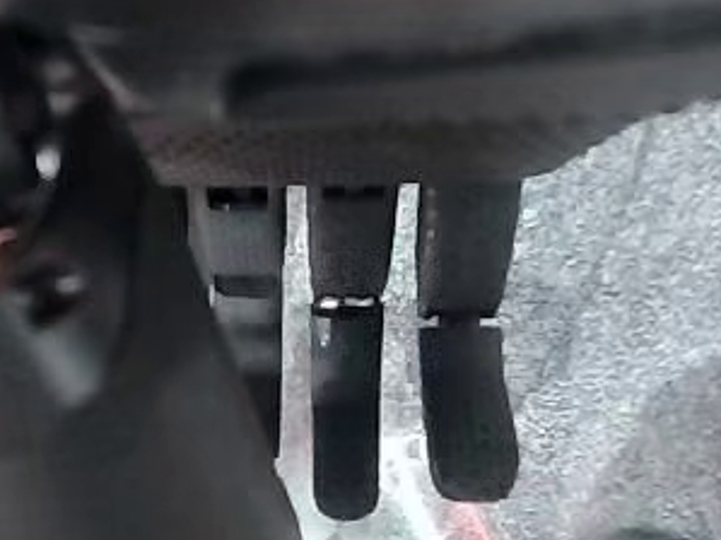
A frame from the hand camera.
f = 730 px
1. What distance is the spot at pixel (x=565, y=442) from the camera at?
62.7 cm
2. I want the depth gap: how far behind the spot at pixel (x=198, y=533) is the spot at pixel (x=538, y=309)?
56.1 cm
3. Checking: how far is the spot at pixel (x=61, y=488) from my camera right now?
5.9 cm
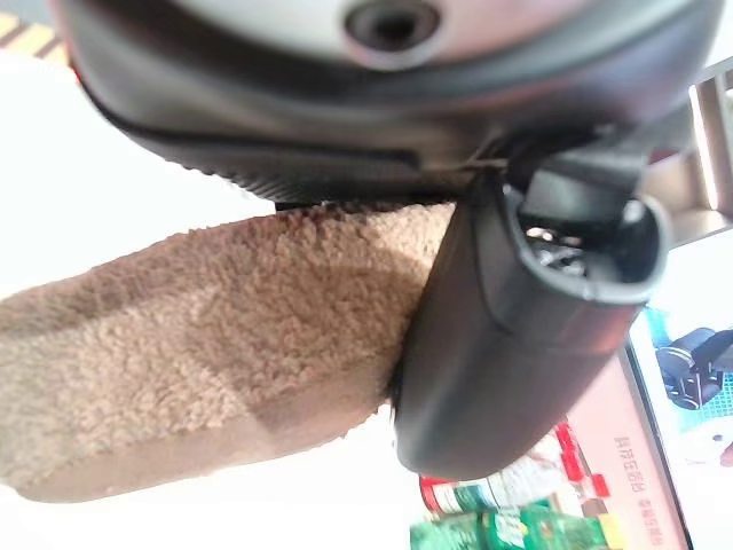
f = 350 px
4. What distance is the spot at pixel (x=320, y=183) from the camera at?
7.2 cm
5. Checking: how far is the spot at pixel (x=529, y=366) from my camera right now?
6.4 cm
